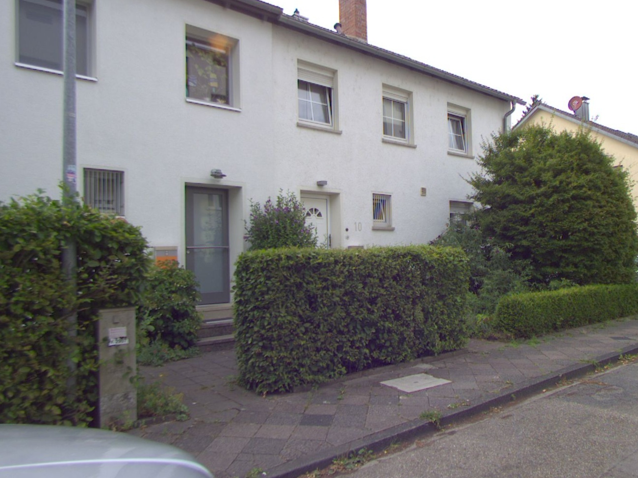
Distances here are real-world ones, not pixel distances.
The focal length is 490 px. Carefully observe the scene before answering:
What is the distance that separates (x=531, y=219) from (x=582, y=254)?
4.13ft

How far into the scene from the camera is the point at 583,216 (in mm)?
9607

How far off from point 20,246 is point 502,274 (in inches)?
330

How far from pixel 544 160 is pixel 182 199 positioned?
735 cm

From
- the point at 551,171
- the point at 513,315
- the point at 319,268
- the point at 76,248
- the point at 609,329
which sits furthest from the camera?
the point at 551,171

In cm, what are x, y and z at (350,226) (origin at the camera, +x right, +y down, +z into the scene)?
(73, -27, 1093)

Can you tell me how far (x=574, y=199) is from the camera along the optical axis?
9.66 metres

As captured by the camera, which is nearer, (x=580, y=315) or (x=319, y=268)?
(x=319, y=268)

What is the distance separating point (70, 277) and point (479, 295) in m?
7.51

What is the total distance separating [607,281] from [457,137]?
5.88m

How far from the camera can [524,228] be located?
33.9 ft

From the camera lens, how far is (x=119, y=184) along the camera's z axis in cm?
837

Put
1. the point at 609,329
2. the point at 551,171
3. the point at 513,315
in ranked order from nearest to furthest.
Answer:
the point at 513,315, the point at 609,329, the point at 551,171

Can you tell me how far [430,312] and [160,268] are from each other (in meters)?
4.21

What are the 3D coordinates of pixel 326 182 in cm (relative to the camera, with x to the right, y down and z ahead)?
(18, -118, 1061)

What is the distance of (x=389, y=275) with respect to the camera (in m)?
6.16

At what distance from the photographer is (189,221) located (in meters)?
9.11

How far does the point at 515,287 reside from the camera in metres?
9.41

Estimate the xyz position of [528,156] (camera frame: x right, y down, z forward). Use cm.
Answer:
(468, -177, 1052)

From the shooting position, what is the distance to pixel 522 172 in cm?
1039

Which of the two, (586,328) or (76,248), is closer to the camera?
(76,248)

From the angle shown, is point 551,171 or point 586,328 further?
point 551,171

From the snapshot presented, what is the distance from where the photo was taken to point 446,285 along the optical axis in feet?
22.1
